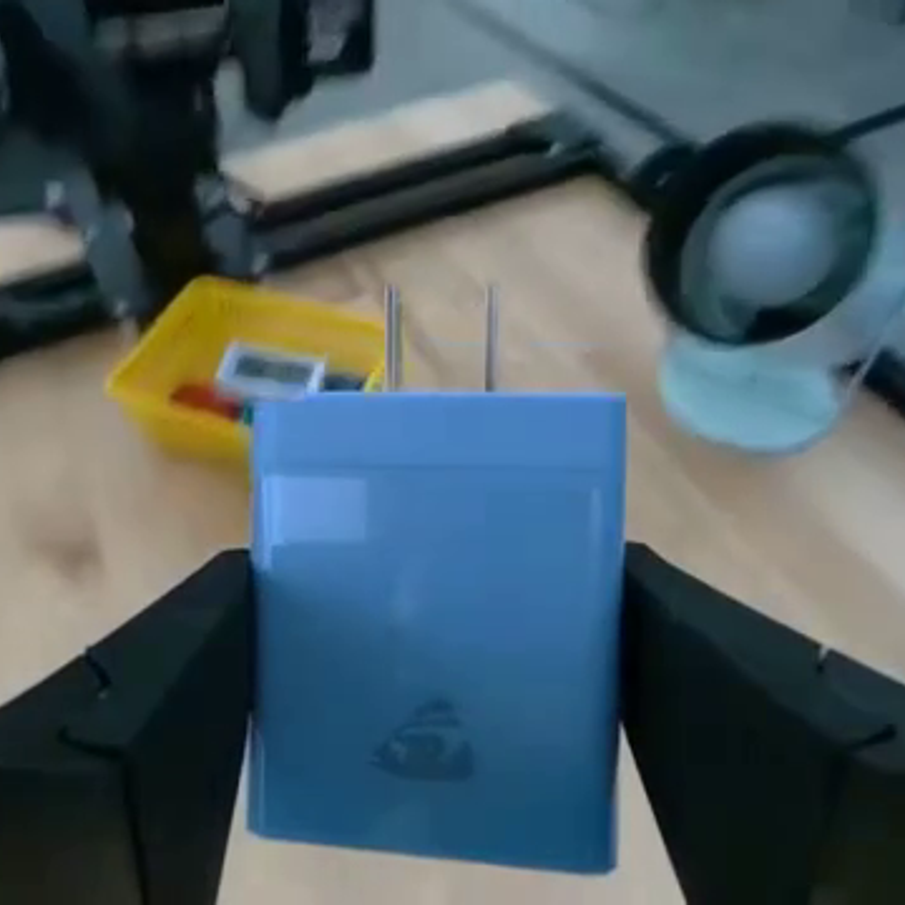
<question>Compared to 3 centimeters, is the pale blue rectangular block @ (438, 617) wider? (yes/no)</question>
<answer>yes</answer>
<question>From where this photo was taken, how far away is the pale blue rectangular block @ (438, 617)? Answer in a sentence.</question>
<answer>The scene depth at the pale blue rectangular block @ (438, 617) is 9.1 centimeters.</answer>
